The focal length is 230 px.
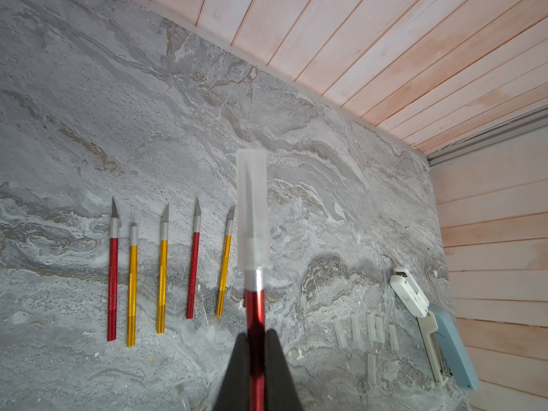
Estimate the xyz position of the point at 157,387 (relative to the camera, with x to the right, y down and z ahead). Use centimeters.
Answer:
(-12.2, 17.6, 22.6)

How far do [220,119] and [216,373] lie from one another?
316 millimetres

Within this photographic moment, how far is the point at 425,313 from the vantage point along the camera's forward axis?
0.485m

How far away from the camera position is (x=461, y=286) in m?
0.676

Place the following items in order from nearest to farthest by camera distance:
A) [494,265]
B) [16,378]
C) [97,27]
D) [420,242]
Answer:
[16,378] → [97,27] → [420,242] → [494,265]

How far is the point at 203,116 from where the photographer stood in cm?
32.8

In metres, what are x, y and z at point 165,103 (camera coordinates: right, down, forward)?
(-0.147, -0.128, 0.301)

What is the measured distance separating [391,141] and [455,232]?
32.1 cm

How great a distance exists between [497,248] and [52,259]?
89.0 centimetres

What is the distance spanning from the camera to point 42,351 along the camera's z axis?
184mm

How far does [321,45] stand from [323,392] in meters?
0.530

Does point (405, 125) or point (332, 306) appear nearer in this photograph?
point (332, 306)

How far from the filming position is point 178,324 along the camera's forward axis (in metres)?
0.251

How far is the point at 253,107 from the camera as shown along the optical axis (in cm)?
38.5

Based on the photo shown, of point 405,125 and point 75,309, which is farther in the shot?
point 405,125

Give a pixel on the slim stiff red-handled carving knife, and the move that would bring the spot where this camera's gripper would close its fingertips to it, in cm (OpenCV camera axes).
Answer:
(254, 306), offset (0.0, -1.7, -0.8)

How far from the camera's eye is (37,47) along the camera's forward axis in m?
0.233

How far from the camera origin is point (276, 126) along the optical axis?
1.331 feet
